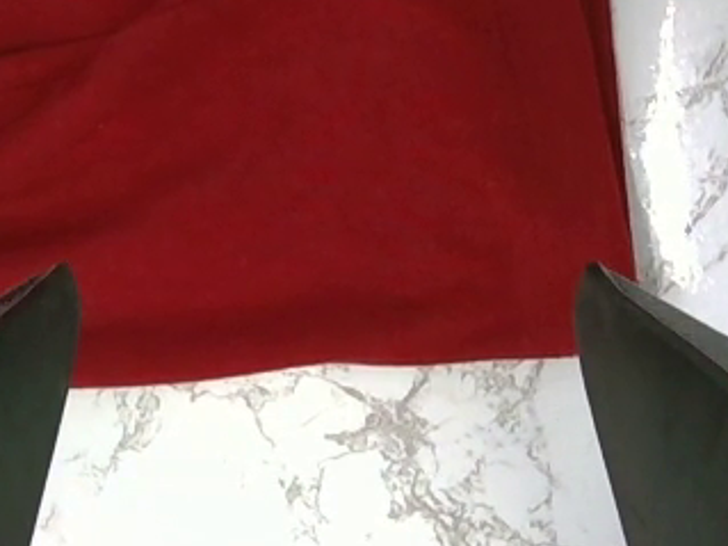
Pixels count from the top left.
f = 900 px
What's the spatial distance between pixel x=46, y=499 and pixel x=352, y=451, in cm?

12.2cm.

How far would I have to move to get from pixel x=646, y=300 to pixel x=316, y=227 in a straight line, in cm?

14.9cm.

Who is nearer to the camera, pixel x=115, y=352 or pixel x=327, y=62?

Pixel x=327, y=62.

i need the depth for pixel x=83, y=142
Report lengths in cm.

26.7cm.

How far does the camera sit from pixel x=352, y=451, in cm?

30.2cm.

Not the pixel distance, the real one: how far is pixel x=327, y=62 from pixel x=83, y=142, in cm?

8.1cm.

